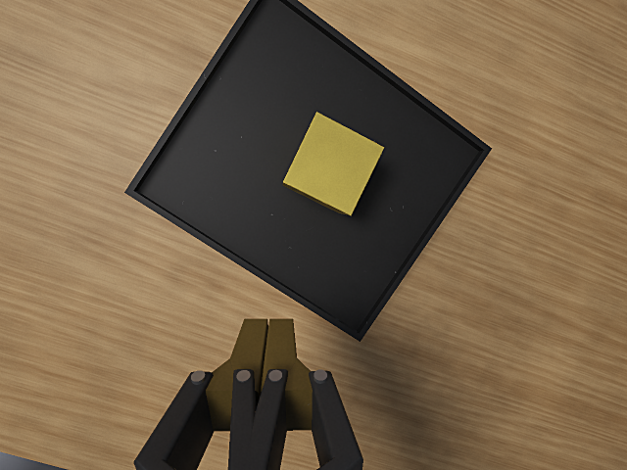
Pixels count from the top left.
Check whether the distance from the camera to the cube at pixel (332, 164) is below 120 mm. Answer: nope
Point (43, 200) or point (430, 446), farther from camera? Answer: point (430, 446)
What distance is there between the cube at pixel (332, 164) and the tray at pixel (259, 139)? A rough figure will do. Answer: 70 mm
